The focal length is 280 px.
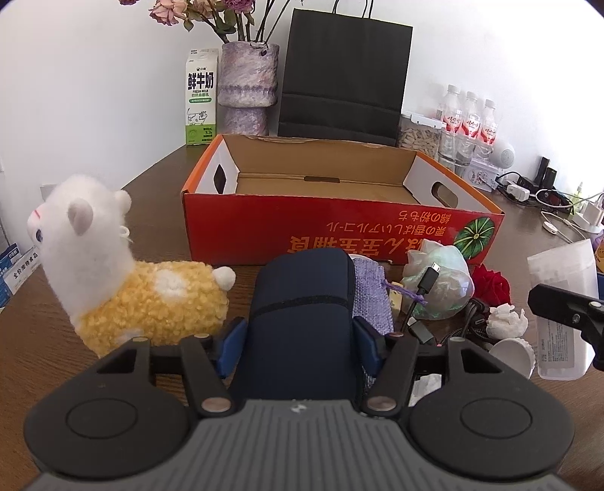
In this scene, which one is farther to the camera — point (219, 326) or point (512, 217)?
point (512, 217)

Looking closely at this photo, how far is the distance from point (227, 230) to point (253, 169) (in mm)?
223

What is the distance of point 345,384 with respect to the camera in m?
0.110

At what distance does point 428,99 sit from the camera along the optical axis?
1.916ft

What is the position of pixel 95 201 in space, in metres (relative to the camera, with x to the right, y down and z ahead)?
(-0.096, -0.024, 0.106)

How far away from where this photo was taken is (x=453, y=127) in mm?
563

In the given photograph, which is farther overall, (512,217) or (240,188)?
(512,217)

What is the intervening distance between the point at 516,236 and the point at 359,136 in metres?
0.373

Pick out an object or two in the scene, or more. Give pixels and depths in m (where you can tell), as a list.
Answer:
- cardboard box (339,177): 0.449 m
- plush alpaca (125,275): 0.137 m
- white cap (513,351): 0.152 m
- purple cloth bag (372,294)
- crumpled plastic bag (441,283): 0.193 m
- dark blue pouch (302,302): 0.142 m

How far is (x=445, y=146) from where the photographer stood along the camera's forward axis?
1.772 ft

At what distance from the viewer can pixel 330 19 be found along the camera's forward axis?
1.403 feet

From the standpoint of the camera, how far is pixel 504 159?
0.583m

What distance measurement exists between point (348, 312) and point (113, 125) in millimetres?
878

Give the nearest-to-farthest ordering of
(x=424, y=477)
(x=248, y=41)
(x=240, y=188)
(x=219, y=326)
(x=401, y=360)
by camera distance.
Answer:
(x=424, y=477) → (x=401, y=360) → (x=219, y=326) → (x=240, y=188) → (x=248, y=41)

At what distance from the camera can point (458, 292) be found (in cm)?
19.2

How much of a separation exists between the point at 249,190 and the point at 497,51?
755 millimetres

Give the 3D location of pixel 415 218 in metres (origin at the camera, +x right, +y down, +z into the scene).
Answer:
(0.105, -0.031, 0.241)

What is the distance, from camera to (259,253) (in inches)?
9.84
